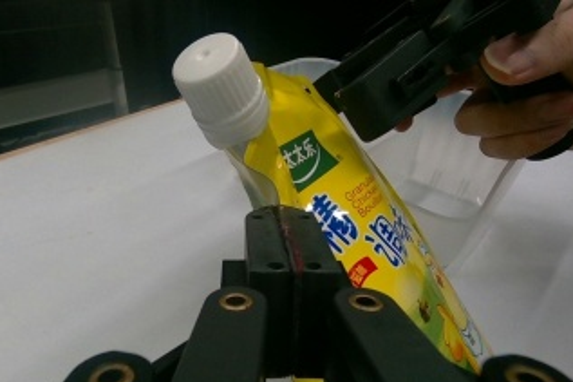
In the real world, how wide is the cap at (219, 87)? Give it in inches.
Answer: 0.9
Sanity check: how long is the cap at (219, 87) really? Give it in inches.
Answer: 1.5
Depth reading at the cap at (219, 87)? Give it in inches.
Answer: 4.7
